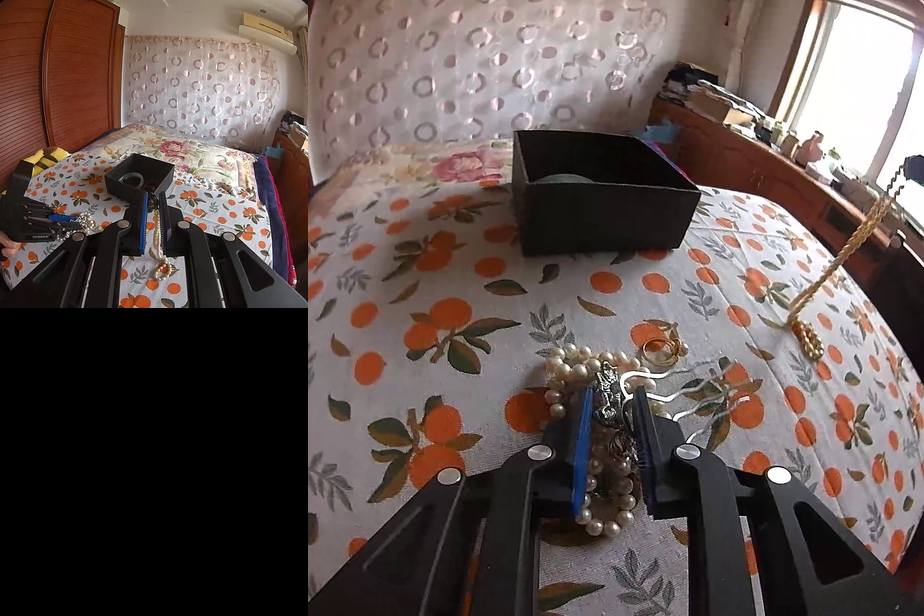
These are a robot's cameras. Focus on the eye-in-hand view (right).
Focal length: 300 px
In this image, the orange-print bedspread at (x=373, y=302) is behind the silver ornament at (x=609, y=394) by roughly 0.023 metres.
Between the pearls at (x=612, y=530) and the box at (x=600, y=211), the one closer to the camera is the pearls.
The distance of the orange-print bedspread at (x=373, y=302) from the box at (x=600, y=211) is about 0.163 metres.
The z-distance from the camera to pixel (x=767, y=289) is 0.243 metres.
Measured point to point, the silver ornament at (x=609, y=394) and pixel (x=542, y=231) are 0.117 metres apart.
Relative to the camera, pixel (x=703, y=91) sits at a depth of 1.435 metres.
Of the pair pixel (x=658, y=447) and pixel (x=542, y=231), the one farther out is pixel (x=542, y=231).
